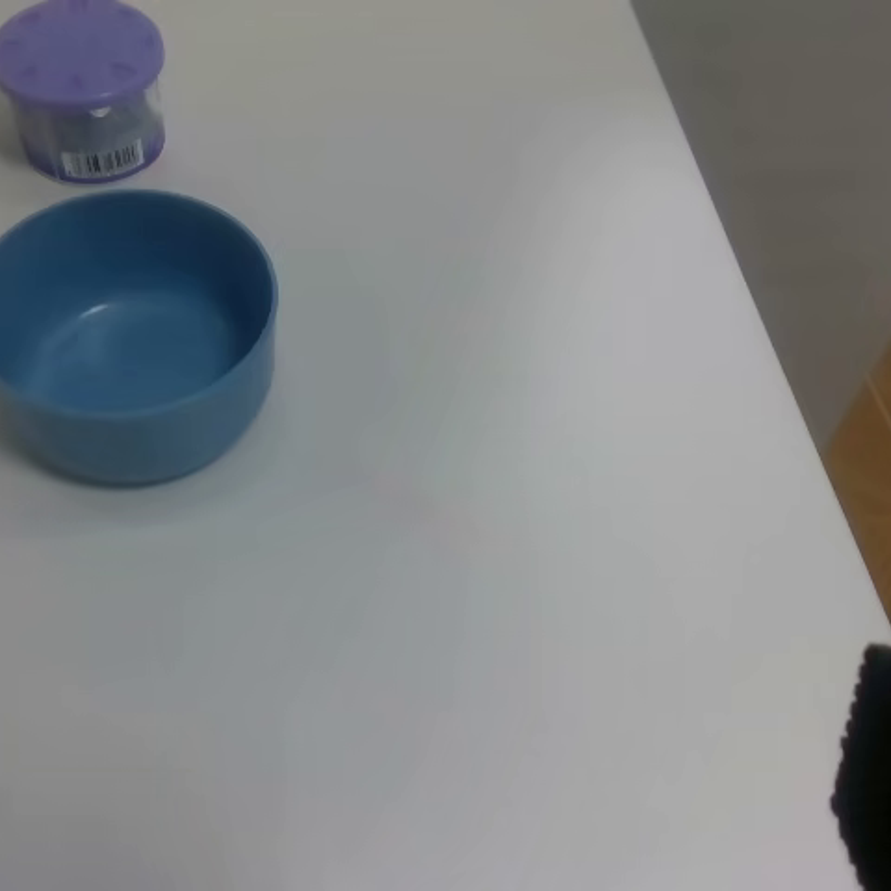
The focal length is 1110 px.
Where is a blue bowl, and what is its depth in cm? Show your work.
Position in the image: (121, 310)
Opposite edges: (120, 192), (120, 483)
Size in pixels = 483 - 192 = 291 px
Physical size ≈ 12.0 cm
Distance = focal length * physical size / size in pixels = 1110 * 12.0 / 291 = 45.8 cm
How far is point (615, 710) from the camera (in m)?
0.388
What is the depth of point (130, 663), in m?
0.393
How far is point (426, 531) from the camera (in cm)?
42.9
